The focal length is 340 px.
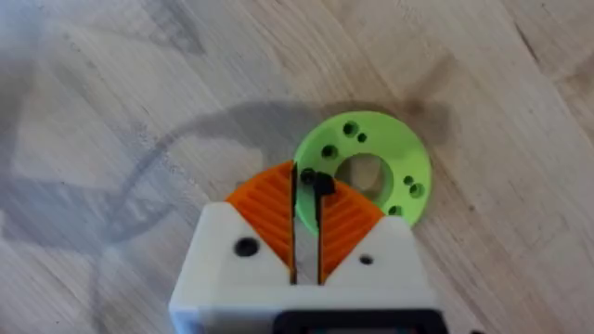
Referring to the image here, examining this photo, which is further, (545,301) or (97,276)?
(545,301)

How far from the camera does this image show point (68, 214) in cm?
21.6

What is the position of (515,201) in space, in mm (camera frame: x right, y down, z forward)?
(150, 28, 237)

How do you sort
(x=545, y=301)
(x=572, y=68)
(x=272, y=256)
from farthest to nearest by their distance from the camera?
(x=545, y=301) > (x=572, y=68) > (x=272, y=256)

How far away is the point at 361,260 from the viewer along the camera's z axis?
0.14m

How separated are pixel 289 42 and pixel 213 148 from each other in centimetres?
8.2

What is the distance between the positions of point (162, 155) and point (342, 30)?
13.8cm

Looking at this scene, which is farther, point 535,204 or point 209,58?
point 535,204

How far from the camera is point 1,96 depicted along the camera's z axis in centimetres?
20.4

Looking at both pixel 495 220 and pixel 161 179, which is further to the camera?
pixel 495 220

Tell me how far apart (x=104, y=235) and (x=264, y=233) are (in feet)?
0.43

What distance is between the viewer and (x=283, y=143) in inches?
8.67

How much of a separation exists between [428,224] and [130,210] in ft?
0.65

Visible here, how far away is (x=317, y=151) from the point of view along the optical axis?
0.20 metres

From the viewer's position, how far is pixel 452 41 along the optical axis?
0.22m

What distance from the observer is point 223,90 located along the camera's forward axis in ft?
0.70

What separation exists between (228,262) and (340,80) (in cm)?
13.6

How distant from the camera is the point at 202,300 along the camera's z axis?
114 millimetres

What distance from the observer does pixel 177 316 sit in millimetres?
113

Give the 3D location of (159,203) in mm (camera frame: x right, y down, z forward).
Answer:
(-92, 27, 219)

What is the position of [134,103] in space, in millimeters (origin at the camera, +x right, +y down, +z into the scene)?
(-103, -36, 210)

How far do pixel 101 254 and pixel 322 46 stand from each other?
0.642ft

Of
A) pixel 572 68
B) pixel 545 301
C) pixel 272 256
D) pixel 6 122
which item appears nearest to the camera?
pixel 272 256
